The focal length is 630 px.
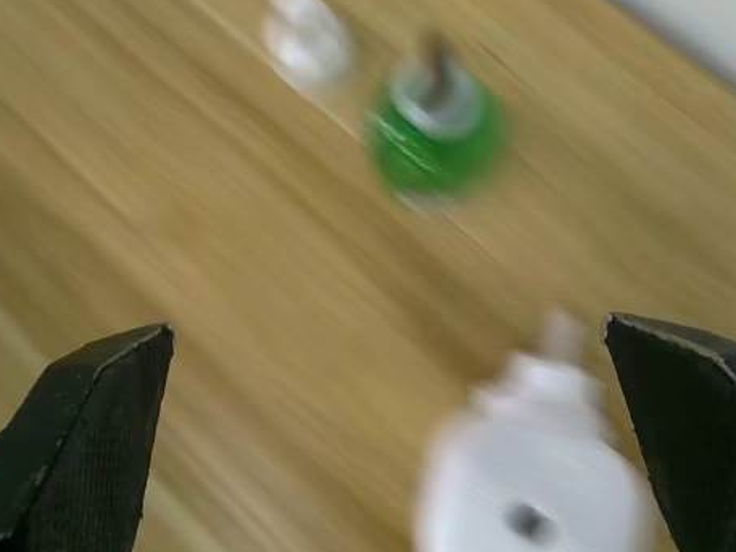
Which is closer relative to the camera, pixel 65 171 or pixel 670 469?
pixel 670 469

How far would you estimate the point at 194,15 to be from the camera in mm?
245

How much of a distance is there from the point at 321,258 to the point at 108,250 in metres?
0.081

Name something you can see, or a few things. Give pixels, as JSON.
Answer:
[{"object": "white mosquito repellent heater", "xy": [532, 525]}]

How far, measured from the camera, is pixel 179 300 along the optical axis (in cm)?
22.1

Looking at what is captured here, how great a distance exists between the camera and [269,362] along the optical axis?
213 millimetres

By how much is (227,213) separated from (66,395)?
0.526 feet

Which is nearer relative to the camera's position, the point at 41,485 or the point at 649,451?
the point at 41,485

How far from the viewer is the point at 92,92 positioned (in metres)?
0.242

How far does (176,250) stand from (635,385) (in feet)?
0.560

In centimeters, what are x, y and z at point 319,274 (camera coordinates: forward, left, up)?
(21.6, 1.7, 0.0)

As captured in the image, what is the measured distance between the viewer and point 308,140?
22.7 centimetres

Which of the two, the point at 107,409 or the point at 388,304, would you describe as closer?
the point at 107,409

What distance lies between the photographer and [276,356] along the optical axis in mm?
213

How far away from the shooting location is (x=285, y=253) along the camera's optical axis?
0.719 ft

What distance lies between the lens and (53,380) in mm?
73

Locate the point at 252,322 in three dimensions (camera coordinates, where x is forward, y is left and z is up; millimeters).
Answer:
(216, 40, -16)

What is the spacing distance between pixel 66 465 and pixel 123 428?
1.7cm
